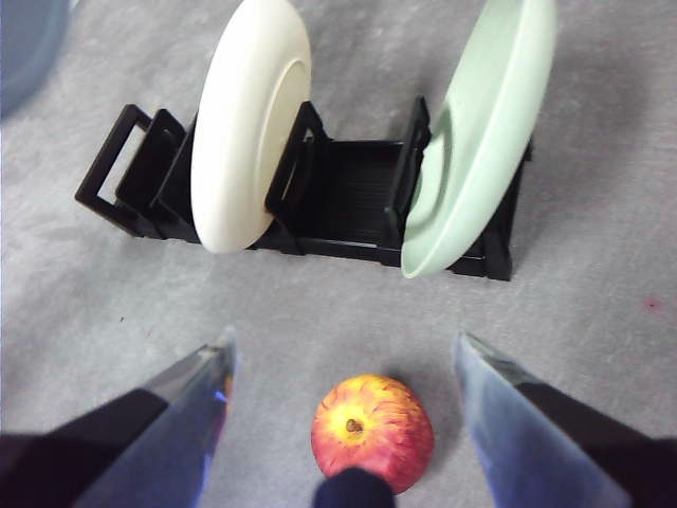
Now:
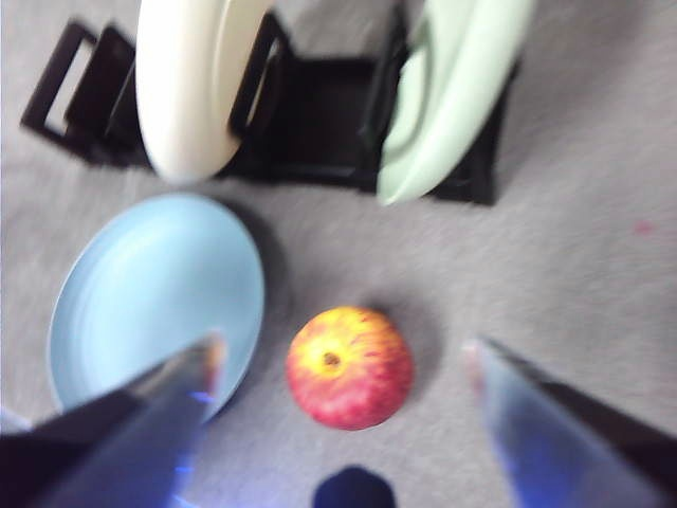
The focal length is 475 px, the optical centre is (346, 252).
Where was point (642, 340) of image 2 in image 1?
[658, 415]
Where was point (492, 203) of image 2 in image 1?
[508, 278]
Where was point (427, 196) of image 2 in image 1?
[447, 270]
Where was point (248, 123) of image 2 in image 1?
[282, 199]
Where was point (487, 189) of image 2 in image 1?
[503, 264]
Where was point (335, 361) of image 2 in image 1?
[358, 428]
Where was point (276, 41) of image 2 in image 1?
[311, 125]
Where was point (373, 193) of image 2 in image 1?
[397, 266]
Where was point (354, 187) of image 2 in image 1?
[378, 260]
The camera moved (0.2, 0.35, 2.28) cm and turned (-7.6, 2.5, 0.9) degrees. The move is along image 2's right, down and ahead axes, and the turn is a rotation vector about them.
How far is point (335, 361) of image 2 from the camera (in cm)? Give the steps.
In image 1: (358, 428)
Lens distortion: small
With the camera's turn undone = (358, 428) rotated by (7.6, -2.5, -0.9) degrees = (339, 359)
Parallax in x = 339 - 335 = 4 px, too small to triangulate
Depth ~ 26.3 cm
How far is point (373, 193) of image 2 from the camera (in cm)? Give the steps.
In image 1: (397, 266)
Lens distortion: small
With the camera's turn undone = (397, 266) rotated by (7.6, -2.5, -0.9) degrees = (376, 202)
Parallax in y = 202 - 193 = 9 px, too small to triangulate
Depth ~ 35.5 cm
